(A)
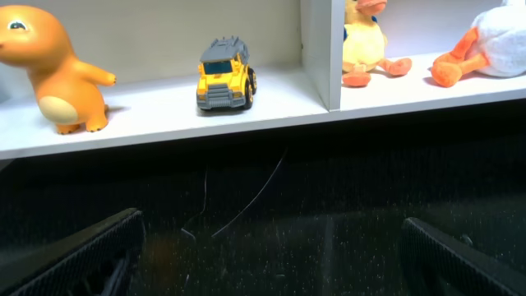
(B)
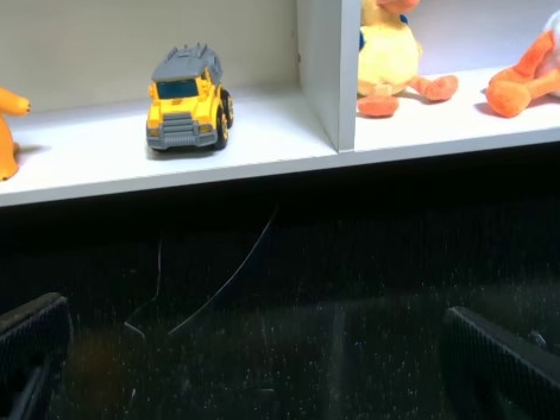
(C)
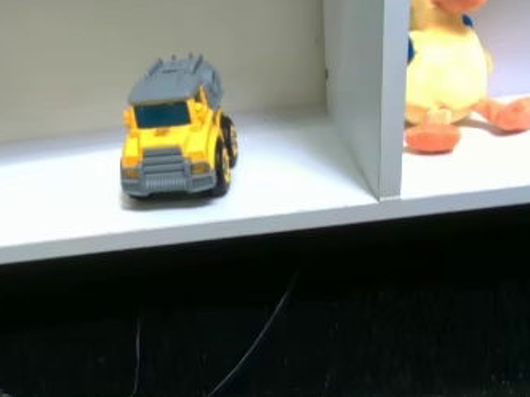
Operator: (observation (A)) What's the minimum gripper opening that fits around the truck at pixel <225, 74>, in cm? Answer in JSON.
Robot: {"result_cm": 7.3}
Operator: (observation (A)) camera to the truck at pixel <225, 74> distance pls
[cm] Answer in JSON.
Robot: {"result_cm": 31.4}
